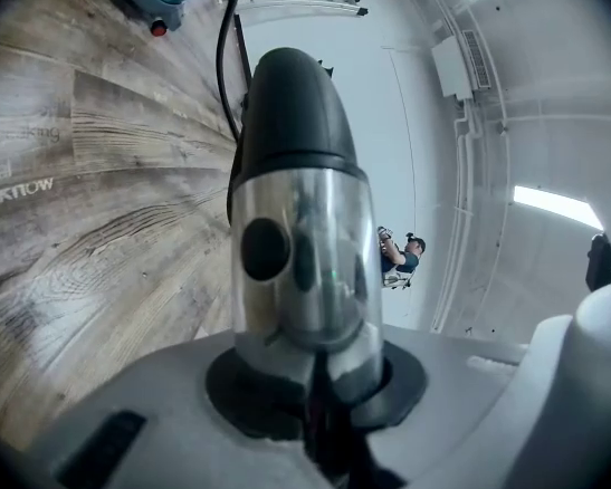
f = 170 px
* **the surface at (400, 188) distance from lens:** 2.30 m
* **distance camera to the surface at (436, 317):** 2.98 m
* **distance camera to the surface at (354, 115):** 1.85 m
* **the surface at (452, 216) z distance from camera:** 2.39 m
